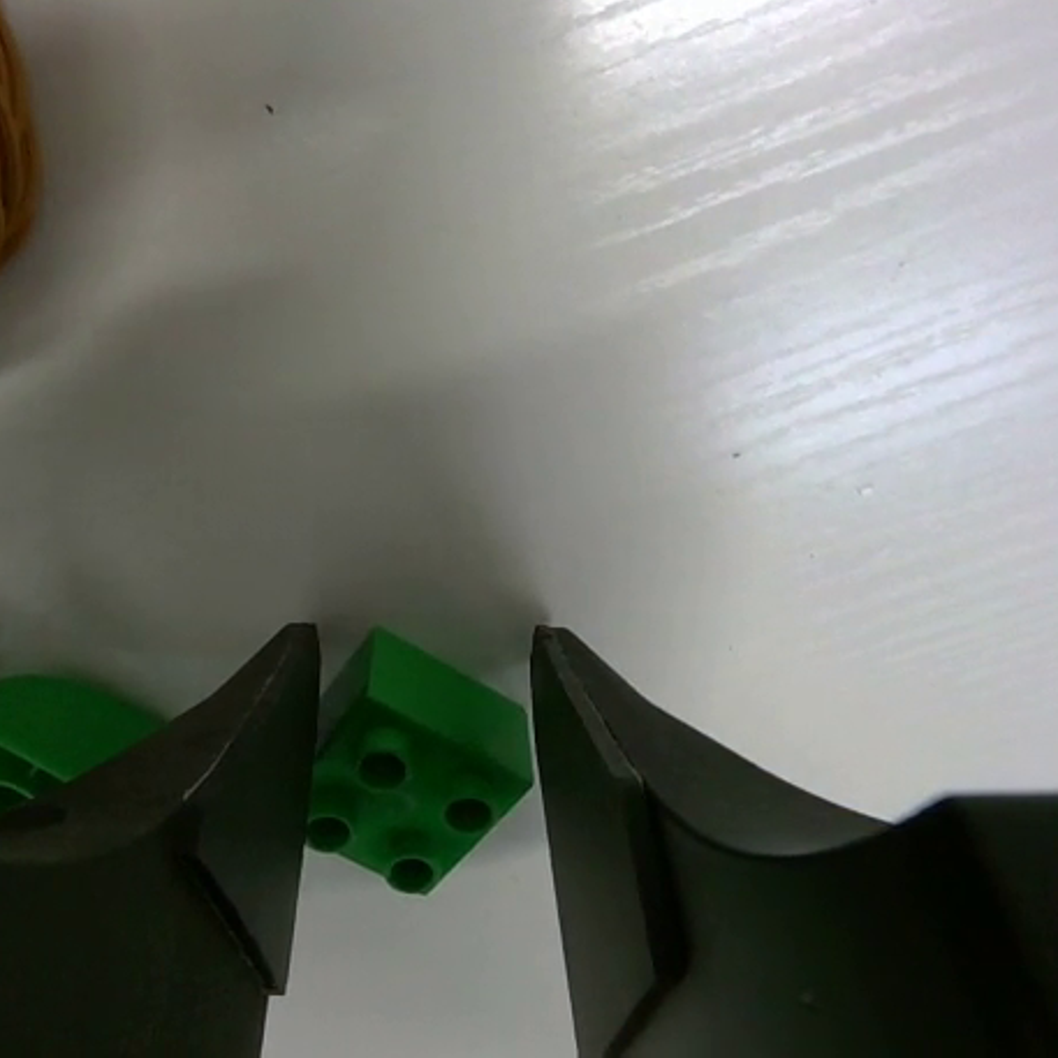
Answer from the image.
Which sideways nudge to the green lego seen at x=427, y=751 is the risky one with the green brick seen at x=24, y=735 nearby, right or left from the camera's view? Left
If I drag the green brick seen at x=24, y=735 straight toward the green lego seen at x=427, y=751, which way does it move in the image, left or right? Right
